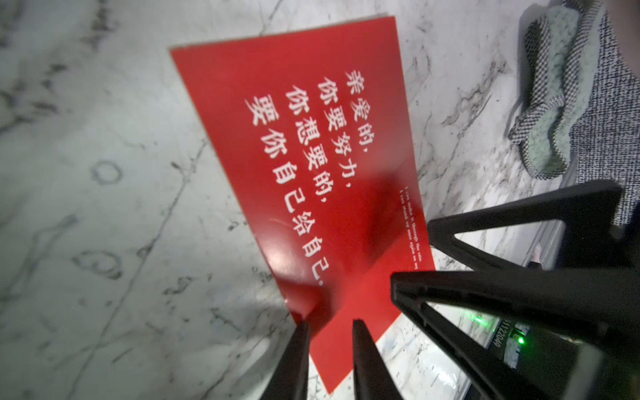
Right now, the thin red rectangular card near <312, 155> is 6.8 cm from the gripper tips.
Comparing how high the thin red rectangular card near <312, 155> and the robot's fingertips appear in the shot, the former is higher.
